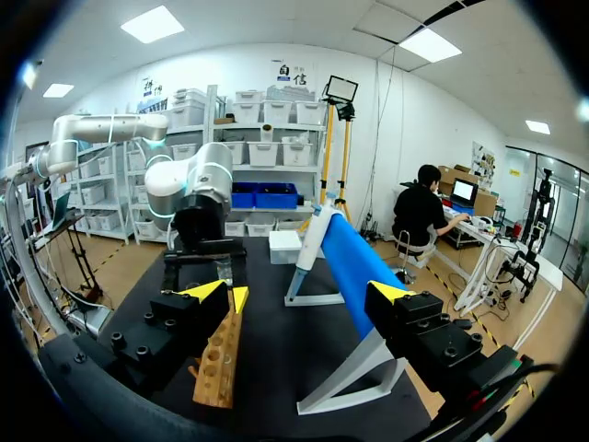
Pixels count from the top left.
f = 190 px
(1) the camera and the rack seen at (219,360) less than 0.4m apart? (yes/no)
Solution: yes
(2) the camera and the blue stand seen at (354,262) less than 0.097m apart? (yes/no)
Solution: no
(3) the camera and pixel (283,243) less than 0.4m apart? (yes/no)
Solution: no
